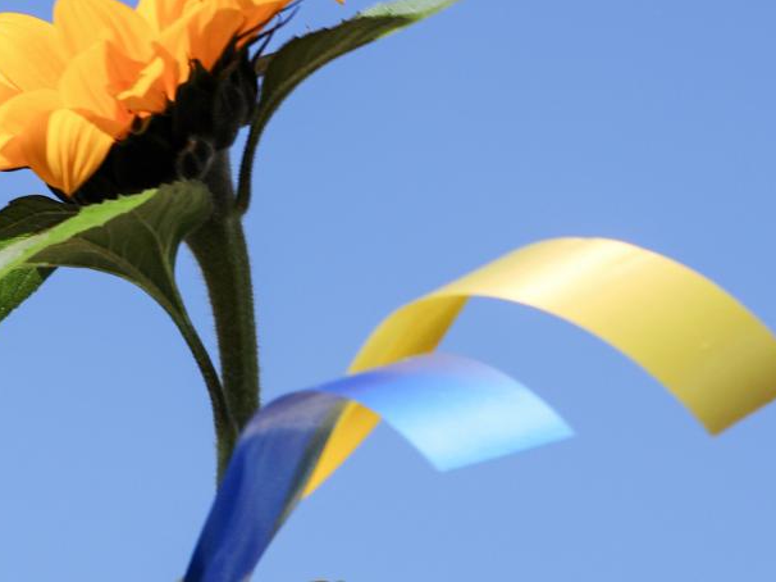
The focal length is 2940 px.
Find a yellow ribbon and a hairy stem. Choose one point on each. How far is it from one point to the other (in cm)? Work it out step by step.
Yellow ribbon: at (612, 314), depth ≈ 72.8 cm
Hairy stem: at (229, 292), depth ≈ 76.5 cm
Gap in the image plane ≈ 9.6 cm
Depth gap = 76.5 − 72.8 = 3.7 cm
Total distance = √(gap in the image plane² + depth gap²) = √(9.6² + 3.7²) = 10.3 cm
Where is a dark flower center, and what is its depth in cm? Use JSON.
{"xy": [181, 131], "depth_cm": 73.4}
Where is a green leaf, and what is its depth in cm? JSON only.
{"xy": [361, 35], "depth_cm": 75.1}
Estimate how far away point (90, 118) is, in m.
0.72
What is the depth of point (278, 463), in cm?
73.5
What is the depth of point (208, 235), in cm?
76.4
